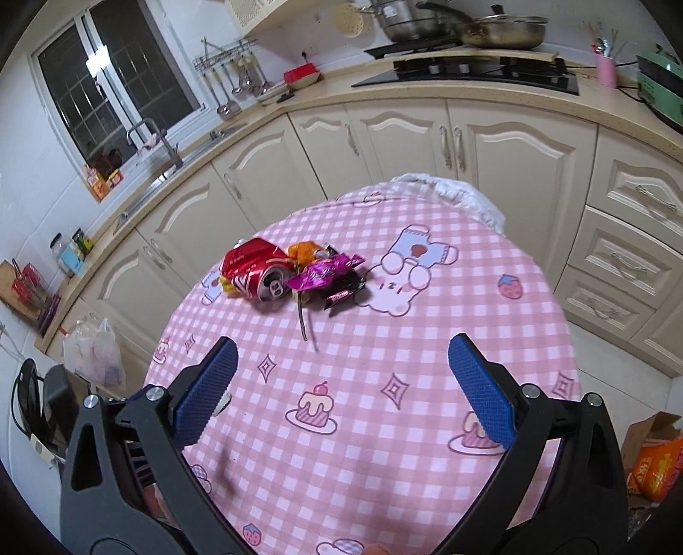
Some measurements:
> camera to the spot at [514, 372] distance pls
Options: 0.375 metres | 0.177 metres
0.177 metres
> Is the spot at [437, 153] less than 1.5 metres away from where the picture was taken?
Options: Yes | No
Yes
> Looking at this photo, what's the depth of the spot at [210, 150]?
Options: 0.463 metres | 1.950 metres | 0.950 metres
0.950 metres
